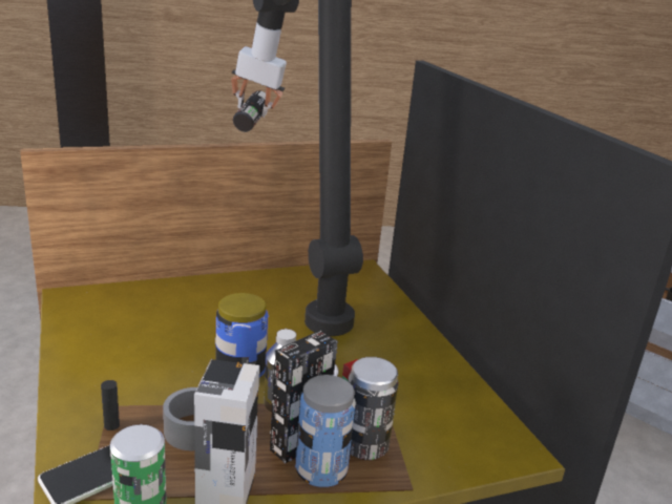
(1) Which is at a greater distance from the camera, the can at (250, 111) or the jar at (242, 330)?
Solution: can
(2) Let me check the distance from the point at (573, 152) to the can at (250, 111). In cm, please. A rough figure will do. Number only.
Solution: 81
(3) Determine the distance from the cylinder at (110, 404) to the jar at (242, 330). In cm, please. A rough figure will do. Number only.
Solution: 24
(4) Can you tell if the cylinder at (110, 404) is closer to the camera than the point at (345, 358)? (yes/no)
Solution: yes
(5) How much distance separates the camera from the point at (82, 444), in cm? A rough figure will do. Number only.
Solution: 101
